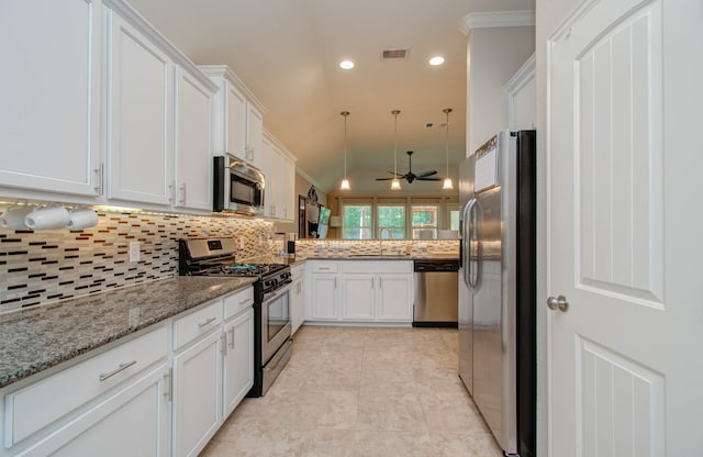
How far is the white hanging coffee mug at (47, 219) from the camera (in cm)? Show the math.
Endpoints: (24, 219), (70, 217)
True span ≈ 17.2 cm
Apparent span = √((70 − 24)² + (219 − 217)²) = 46 px
Focal length ≈ 330 px
Depth = focal length × true span / apparent span = 330 × 17.2 / 46 = 123.4 cm
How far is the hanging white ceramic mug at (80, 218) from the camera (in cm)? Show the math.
Endpoints: (67, 225), (98, 220)
True span ≈ 13.2 cm
Apparent span = √((98 − 67)² + (225 − 220)²) = 31 px
Depth = focal length × true span / apparent span = 330 × 13.2 / 31 = 140.5 cm
